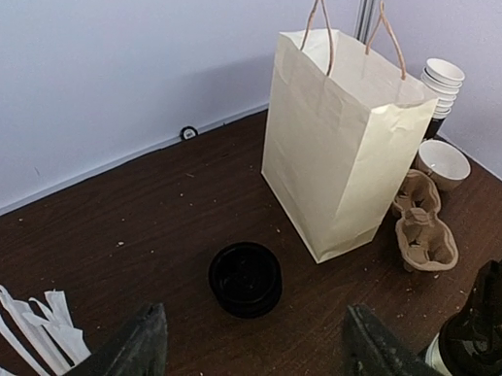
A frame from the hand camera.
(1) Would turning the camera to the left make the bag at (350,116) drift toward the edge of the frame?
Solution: yes
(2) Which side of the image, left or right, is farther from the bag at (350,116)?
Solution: left
